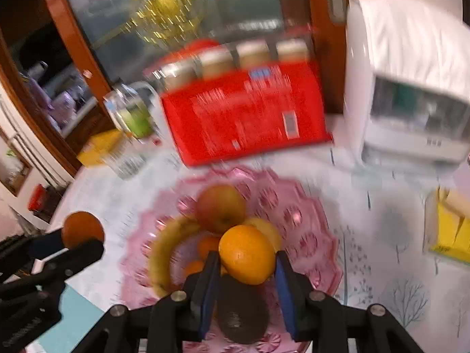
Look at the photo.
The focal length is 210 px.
I'm wondering how far the plate at pixel (275, 199) is from the banana at pixel (180, 228). (Unit: inches) Leave out the unit.
Answer: 5.3
What width must the gripper clear to close on the bright orange at pixel (246, 252) (inches)? Leave out the unit.
Answer: 1.4
i need the depth for the bright orange at pixel (246, 252)
(Unit: inches) Leave out the unit.
Answer: 4.4
